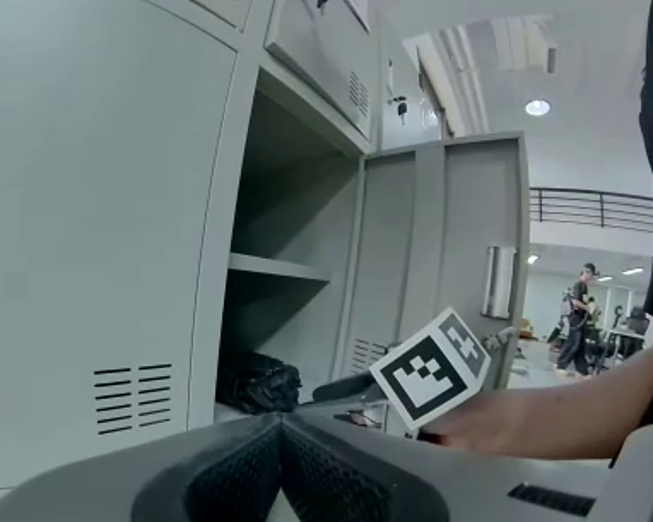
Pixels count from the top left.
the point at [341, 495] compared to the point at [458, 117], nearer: the point at [341, 495]
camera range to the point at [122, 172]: 6.1 inches
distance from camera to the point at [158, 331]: 7.0 inches
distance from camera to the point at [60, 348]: 4.5 inches
